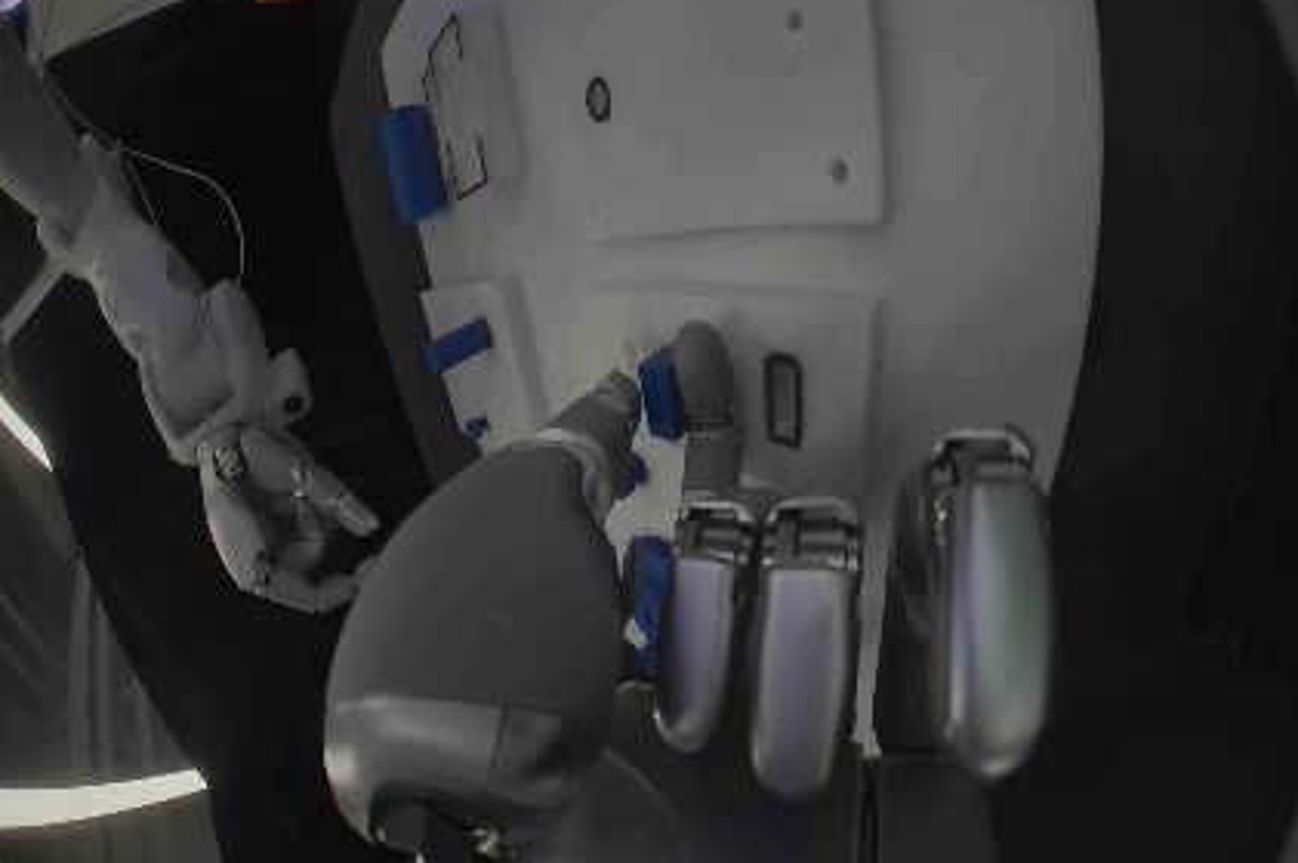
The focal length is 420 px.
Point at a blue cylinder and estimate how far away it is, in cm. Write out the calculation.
Location: (405, 137)
Edge pixels: (401, 110), (422, 216)
Apparent size = √((422 − 401)² + (216 − 110)²) = 108 px
Actual size ≈ 5.7 cm
Depth = focal length × actual size / apparent size = 420 × 5.7 / 108 = 22.2 cm
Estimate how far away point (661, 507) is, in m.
0.21
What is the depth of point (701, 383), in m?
0.12
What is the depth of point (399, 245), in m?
0.37
